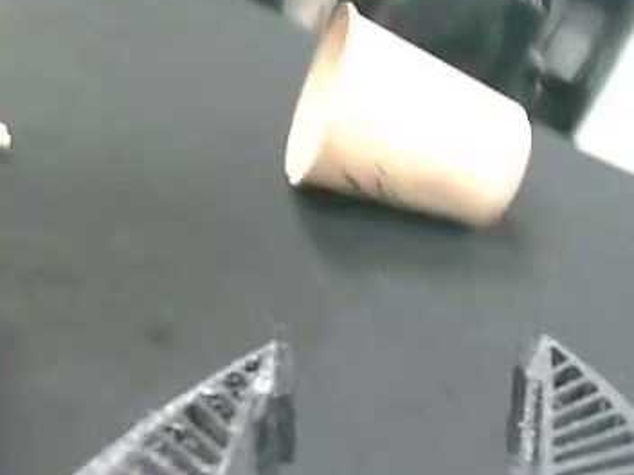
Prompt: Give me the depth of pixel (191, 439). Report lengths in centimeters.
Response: about 10.7 centimeters

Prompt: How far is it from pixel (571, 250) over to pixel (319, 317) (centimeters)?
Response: about 13.8 centimeters

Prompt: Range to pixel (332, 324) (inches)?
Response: about 11.6 inches

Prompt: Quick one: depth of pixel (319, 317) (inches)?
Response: about 11.7 inches

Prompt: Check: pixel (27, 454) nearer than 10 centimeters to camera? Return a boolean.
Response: false

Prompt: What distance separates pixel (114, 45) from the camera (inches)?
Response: about 15.3 inches

